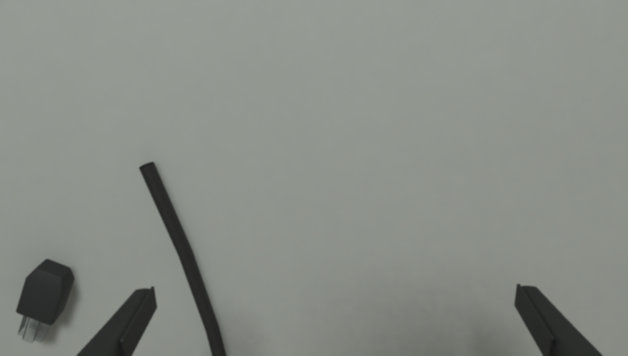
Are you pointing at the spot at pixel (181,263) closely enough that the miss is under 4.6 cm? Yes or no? No
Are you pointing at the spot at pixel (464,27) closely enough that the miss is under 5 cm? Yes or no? No
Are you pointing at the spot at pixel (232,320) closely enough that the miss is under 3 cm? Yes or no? No
